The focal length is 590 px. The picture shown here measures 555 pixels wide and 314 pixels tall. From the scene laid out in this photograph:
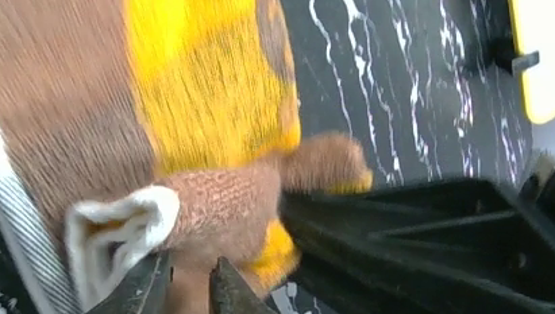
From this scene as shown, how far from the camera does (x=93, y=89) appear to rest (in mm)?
144

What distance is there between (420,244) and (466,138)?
1.032 feet

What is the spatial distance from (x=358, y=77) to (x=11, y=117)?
220mm

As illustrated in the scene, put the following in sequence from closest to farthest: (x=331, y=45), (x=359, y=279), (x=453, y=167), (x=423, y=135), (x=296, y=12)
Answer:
(x=359, y=279) → (x=296, y=12) → (x=331, y=45) → (x=423, y=135) → (x=453, y=167)

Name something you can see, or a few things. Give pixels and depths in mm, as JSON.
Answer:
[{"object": "towel", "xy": [200, 41], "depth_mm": 180}]

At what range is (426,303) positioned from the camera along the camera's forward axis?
17.4 cm

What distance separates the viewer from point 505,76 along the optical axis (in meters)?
0.611

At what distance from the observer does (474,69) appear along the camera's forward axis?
0.516 meters

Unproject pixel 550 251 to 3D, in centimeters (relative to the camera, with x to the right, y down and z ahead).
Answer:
(7.7, 2.7, 17.7)

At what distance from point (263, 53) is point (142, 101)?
2.32 inches

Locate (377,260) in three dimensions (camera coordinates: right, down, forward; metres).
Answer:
(0.029, 0.032, 0.180)

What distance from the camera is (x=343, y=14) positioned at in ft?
1.008

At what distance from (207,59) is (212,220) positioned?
0.192ft

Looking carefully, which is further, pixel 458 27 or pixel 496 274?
pixel 458 27

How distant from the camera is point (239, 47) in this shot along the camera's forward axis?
0.194 m

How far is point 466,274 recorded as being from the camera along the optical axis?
0.170 metres

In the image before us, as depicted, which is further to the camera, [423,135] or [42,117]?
[423,135]

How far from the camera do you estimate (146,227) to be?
0.420ft
